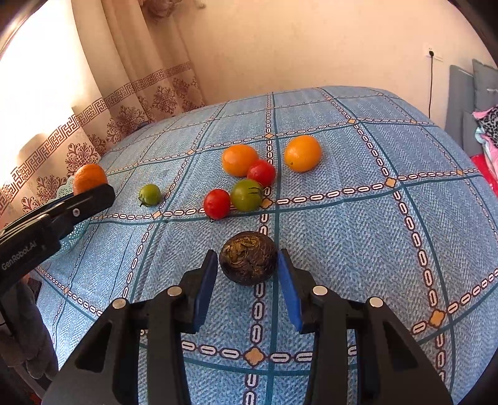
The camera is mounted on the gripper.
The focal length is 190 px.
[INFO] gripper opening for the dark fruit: 0.038 metres
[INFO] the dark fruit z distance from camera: 0.112 metres
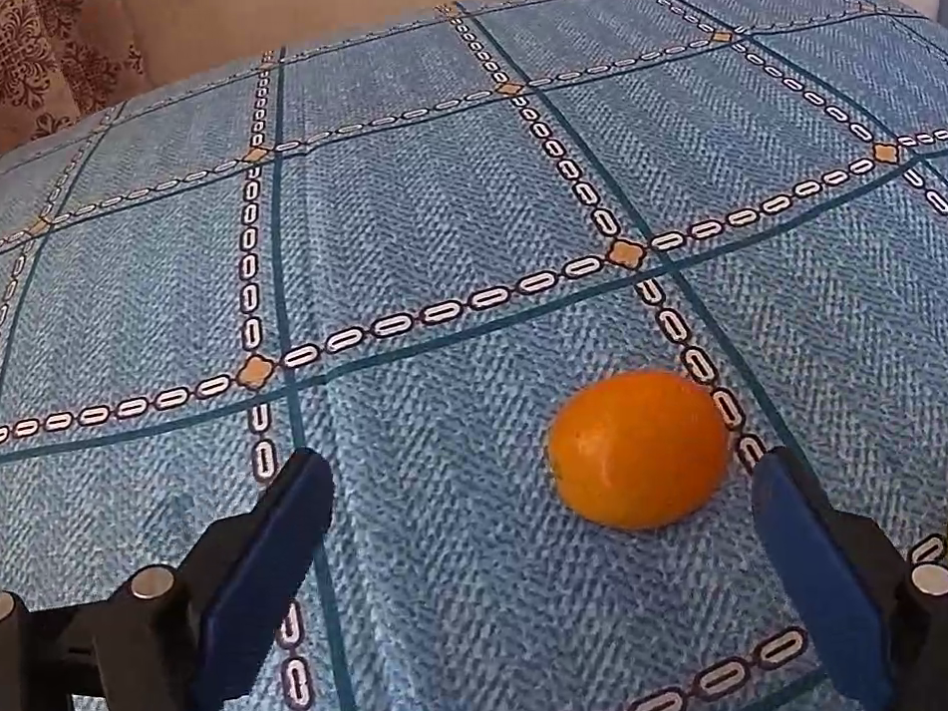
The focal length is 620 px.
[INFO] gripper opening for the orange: 0.042 metres
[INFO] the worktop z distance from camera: 0.230 metres
